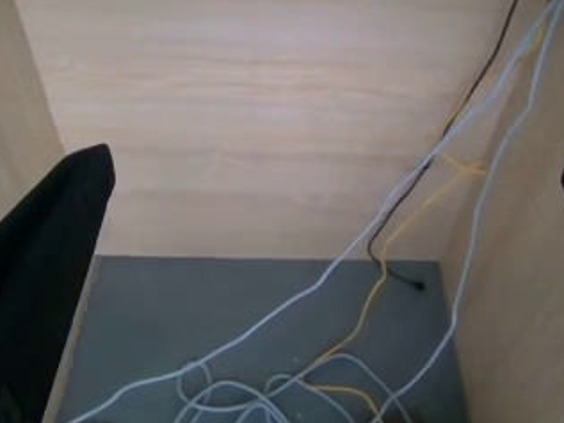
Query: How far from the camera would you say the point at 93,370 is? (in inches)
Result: 43.3
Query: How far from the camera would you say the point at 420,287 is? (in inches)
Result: 47.9
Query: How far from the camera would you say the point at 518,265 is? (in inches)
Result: 35.0
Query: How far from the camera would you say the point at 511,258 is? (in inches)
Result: 36.1
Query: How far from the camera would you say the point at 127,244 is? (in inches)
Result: 47.9
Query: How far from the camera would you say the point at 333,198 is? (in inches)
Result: 43.5
